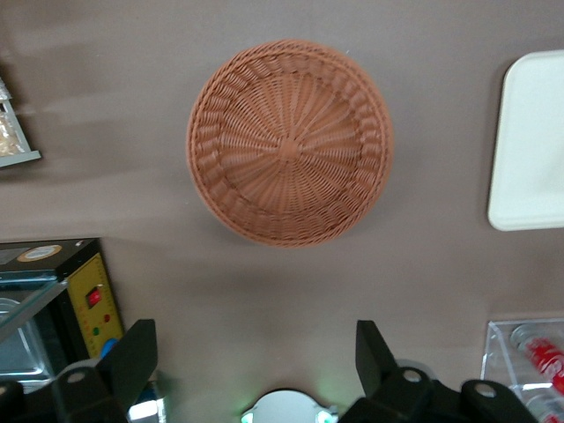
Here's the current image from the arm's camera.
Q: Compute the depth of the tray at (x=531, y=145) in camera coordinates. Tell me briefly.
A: Somewhere near 20.6 inches.
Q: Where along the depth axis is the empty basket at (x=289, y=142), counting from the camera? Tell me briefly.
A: 20.8 inches or so.
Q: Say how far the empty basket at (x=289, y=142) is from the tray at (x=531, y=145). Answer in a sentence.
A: My estimate is 14.7 inches.
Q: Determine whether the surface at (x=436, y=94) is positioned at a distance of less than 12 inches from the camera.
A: No.
